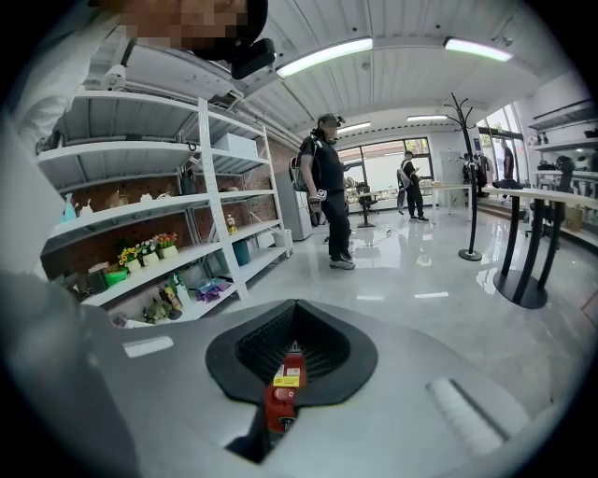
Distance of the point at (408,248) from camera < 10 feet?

yes

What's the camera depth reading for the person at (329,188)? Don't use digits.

four feet

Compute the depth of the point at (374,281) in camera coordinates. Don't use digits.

four feet

